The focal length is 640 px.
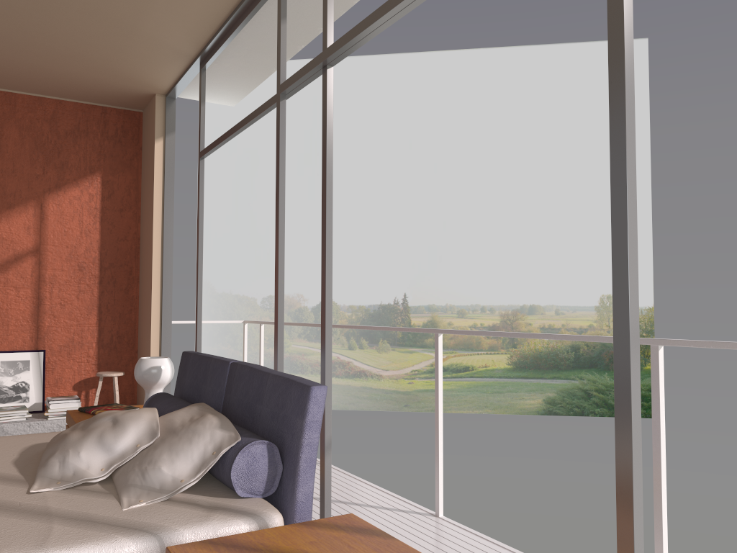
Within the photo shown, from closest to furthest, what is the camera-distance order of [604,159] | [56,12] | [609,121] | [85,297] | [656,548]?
1. [609,121]
2. [656,548]
3. [56,12]
4. [85,297]
5. [604,159]

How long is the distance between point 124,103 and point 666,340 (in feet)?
17.9

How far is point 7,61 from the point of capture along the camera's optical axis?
16.7 ft

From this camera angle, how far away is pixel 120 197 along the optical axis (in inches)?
244

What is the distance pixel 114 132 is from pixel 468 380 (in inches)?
688

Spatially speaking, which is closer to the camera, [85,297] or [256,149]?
[85,297]

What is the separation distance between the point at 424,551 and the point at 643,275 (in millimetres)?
20284

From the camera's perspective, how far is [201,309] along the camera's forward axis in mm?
4951

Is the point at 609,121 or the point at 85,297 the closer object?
the point at 609,121

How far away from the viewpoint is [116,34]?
4.58 m

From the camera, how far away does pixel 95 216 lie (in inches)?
239

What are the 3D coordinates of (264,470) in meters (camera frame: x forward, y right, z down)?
(2.12, -0.34, 0.64)

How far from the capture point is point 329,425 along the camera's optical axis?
3019 millimetres

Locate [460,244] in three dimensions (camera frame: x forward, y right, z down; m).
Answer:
(22.15, 3.21, -1.11)

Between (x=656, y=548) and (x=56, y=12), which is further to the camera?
(x=56, y=12)

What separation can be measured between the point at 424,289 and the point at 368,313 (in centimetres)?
216

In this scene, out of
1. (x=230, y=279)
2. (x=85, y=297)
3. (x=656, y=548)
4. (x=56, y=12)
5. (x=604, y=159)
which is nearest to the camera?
(x=656, y=548)

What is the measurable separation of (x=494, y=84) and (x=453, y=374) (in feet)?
33.4

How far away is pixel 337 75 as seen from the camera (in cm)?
2317

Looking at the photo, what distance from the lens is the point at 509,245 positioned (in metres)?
21.9

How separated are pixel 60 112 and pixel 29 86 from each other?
0.37 meters

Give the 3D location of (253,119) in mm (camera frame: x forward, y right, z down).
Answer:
(3991, -718, -979)

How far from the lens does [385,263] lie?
2253cm
